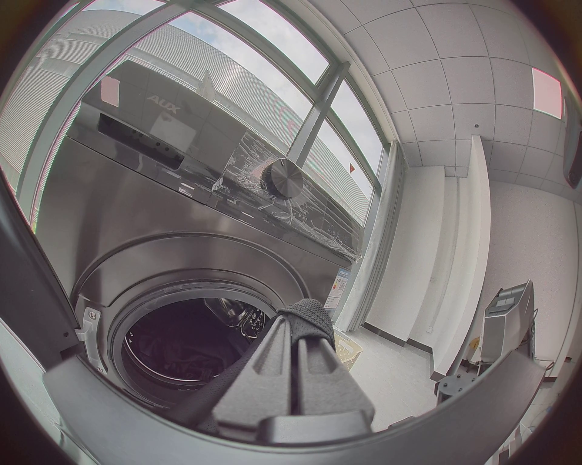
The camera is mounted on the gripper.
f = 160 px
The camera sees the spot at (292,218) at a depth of 24 cm.
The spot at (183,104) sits 13 cm from the camera.
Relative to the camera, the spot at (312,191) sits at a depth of 27 cm.
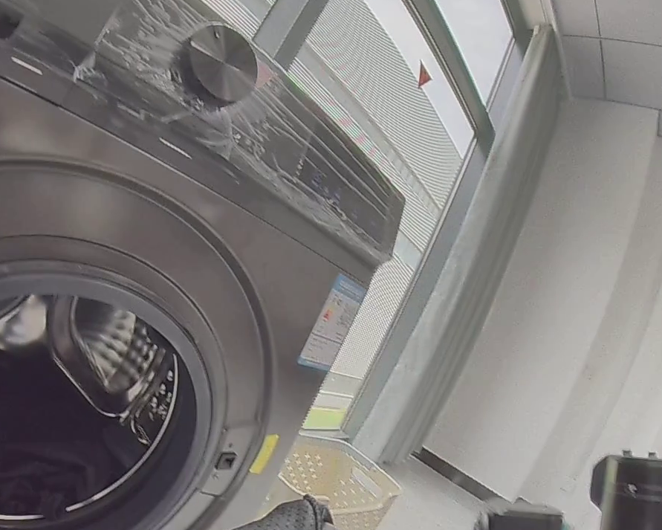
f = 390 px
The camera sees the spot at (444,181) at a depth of 212 cm.
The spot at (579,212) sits 236 cm from the camera.
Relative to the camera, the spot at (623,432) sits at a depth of 191 cm.
